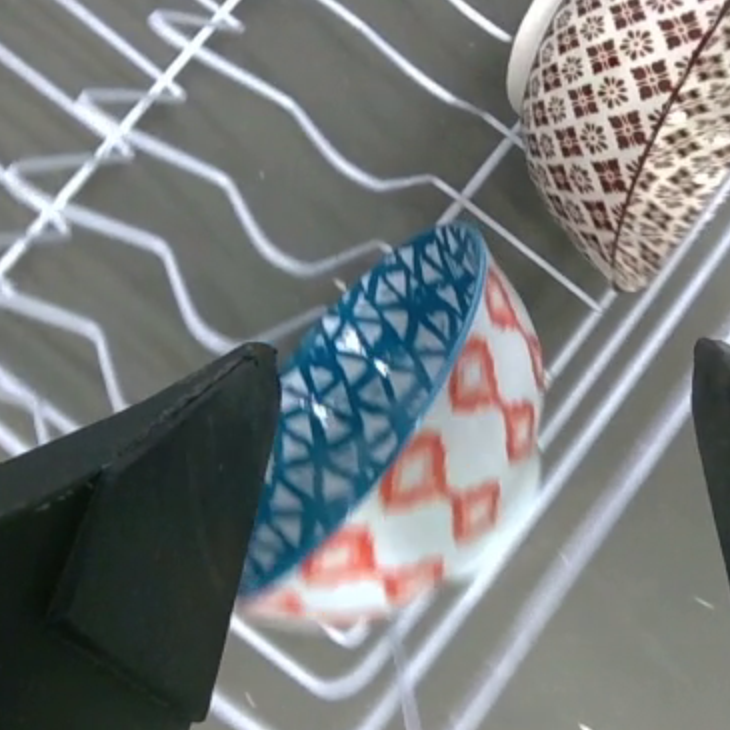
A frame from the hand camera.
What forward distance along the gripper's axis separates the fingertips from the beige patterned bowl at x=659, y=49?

Looks like 7.4 centimetres.

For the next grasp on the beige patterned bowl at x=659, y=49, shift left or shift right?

Right.

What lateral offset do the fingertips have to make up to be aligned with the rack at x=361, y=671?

It's 4.1 centimetres to the left.

